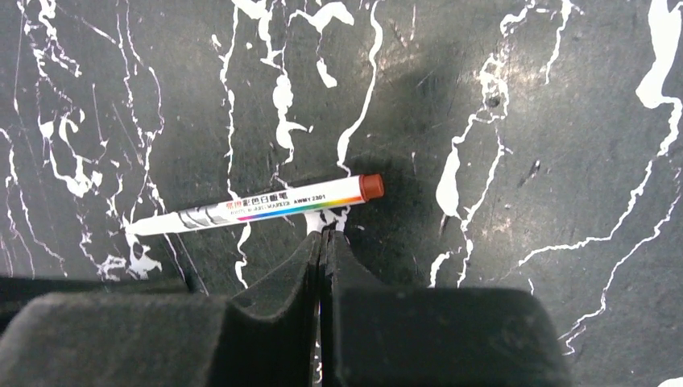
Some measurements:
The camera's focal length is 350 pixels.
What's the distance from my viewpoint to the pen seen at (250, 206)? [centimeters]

About 15.3 cm

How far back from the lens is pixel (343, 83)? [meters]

About 0.133 m

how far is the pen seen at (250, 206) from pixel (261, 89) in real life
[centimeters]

About 5.0 cm

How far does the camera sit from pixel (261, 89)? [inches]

About 5.6 in

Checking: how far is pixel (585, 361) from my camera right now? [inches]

About 5.6 in

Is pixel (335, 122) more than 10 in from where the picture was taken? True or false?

False

